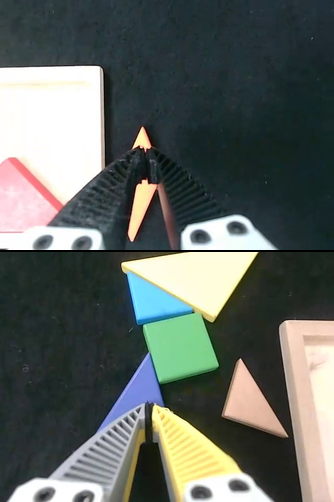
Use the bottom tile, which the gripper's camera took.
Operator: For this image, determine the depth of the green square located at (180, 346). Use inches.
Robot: Approx. 5 inches
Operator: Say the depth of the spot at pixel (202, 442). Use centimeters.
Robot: Approx. 10 centimeters
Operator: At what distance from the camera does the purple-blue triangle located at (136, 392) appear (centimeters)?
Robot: Approx. 13 centimeters
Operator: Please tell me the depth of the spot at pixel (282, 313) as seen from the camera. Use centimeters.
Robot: Approx. 15 centimeters
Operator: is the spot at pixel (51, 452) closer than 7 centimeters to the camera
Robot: No
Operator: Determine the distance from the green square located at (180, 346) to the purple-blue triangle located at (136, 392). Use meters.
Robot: Approx. 0.04 meters
